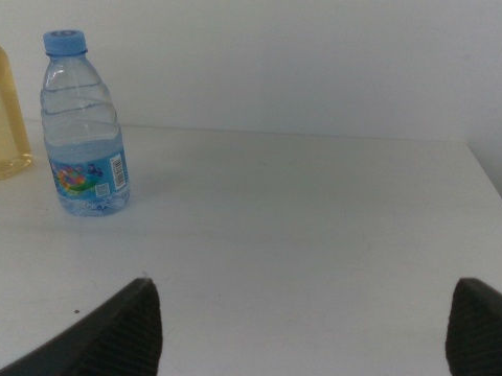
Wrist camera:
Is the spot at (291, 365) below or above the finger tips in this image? below
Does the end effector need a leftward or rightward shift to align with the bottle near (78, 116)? left
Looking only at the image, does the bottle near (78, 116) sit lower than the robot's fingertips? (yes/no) no
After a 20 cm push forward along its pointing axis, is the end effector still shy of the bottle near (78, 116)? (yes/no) yes
